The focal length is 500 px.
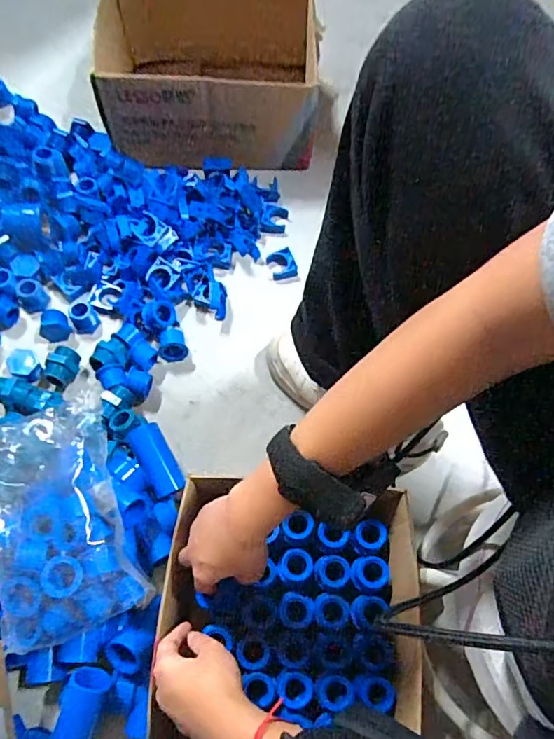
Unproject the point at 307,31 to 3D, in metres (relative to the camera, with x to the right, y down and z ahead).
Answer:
(0.043, -0.472, 0.879)

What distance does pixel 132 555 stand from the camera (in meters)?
0.475

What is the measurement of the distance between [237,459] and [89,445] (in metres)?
0.177

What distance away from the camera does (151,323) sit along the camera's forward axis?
672mm

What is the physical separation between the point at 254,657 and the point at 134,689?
129 millimetres

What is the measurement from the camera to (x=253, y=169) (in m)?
0.832

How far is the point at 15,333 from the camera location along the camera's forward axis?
2.273 ft

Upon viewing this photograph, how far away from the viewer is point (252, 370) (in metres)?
0.681

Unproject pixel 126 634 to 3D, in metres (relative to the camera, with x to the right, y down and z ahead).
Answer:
(-0.149, 0.264, 0.441)

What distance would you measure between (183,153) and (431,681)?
2.492 ft

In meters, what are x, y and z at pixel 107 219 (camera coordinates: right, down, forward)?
(-0.226, -0.176, 0.718)

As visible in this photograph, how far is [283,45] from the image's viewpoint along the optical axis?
904 mm

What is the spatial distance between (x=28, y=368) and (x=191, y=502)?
316mm

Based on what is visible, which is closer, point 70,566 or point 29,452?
point 70,566

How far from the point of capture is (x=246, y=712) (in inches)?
10.95

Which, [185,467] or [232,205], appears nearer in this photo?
[185,467]

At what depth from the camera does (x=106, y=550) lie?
0.442 meters

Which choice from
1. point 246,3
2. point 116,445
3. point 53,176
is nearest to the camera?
point 116,445

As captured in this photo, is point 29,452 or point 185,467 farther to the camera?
point 185,467

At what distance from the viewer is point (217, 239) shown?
2.465 feet

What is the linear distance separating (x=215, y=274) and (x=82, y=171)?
234mm

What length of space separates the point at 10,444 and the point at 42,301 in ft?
0.850

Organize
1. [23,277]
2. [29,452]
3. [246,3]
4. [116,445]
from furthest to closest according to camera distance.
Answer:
[246,3] > [23,277] > [116,445] > [29,452]
